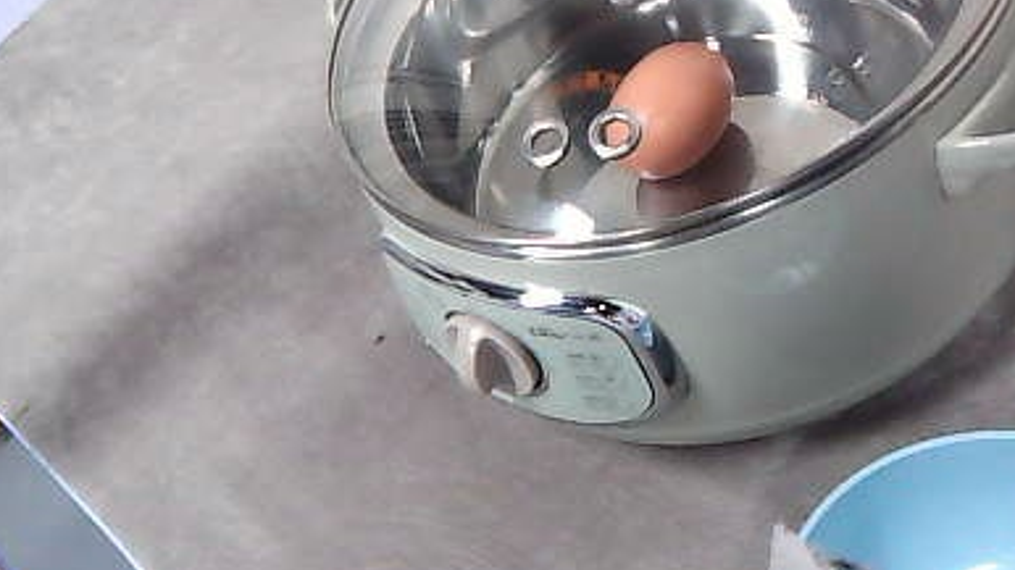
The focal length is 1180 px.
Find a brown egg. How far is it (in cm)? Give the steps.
Location: (677, 93)
Edge pixels: (631, 70), (709, 148)
Span in pixels = √((709 - 631)² + (148 - 70)²) = 110 px
Physical span ≈ 4.2 cm
Depth = focal length · physical span / span in pixels = 1180 · 4.2 / 110 = 45.1 cm
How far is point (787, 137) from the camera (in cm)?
48.8
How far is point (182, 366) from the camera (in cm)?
60.2
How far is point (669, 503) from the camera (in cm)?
44.7
